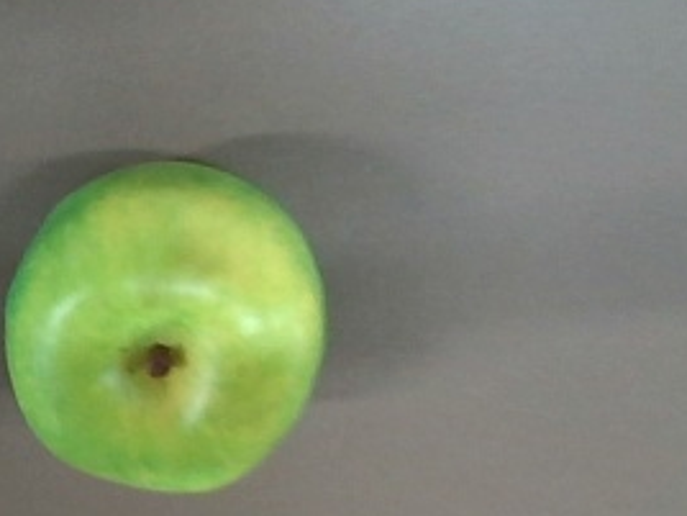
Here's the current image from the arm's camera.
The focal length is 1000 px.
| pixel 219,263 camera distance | 22.1 cm |
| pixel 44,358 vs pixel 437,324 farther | pixel 437,324 |
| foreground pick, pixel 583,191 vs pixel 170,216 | pixel 170,216 |
